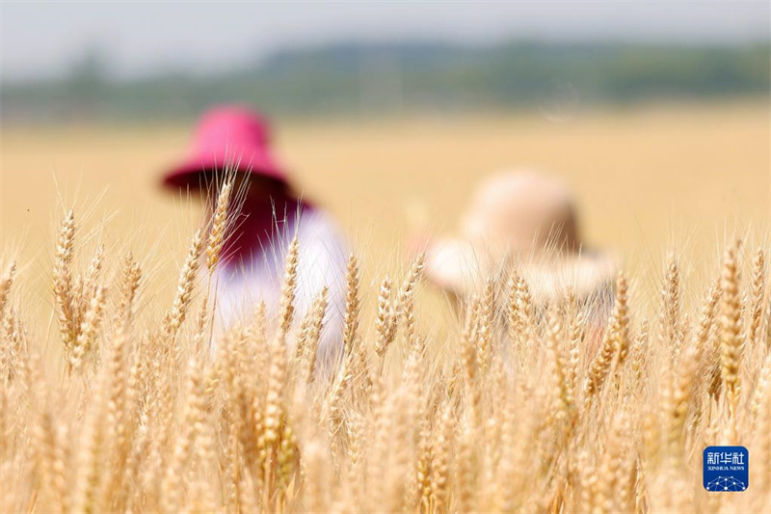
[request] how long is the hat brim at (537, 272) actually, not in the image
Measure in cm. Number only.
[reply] 32
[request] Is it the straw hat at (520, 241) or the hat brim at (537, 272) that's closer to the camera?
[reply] hat brim
